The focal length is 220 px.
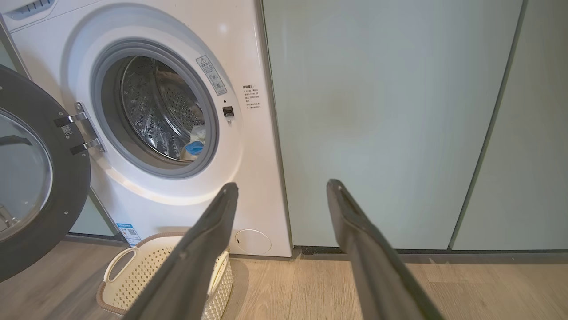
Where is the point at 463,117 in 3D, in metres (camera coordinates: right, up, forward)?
(0.339, 0.080, 0.389)

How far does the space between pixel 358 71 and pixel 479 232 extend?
0.499m

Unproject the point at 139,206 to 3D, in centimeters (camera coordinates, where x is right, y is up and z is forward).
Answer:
(-42.3, -13.9, 64.0)

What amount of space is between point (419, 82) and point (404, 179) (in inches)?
8.09

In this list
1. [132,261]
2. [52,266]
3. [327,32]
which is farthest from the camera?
[52,266]

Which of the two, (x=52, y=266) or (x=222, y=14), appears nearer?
(x=222, y=14)

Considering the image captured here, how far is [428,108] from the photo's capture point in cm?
39.1

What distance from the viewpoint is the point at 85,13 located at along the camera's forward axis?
1.279 ft

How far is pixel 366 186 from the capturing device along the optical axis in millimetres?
487

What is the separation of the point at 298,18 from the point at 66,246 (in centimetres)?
123.1

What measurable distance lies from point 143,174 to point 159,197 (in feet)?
0.259

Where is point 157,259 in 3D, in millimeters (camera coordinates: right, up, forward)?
(-367, -298, 637)

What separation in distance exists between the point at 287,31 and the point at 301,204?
374 millimetres

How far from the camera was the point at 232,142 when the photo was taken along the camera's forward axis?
0.499 m

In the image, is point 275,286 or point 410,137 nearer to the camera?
point 410,137

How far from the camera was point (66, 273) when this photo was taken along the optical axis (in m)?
0.737

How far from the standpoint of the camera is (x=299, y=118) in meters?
0.433

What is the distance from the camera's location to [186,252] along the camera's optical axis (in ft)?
0.219

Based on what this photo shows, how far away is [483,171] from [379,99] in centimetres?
27.9

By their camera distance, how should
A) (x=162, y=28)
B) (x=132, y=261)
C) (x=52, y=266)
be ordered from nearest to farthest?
(x=162, y=28), (x=132, y=261), (x=52, y=266)

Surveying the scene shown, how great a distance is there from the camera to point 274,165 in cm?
49.2

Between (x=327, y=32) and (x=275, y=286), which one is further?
(x=275, y=286)

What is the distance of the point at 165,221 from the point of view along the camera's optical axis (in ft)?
2.136
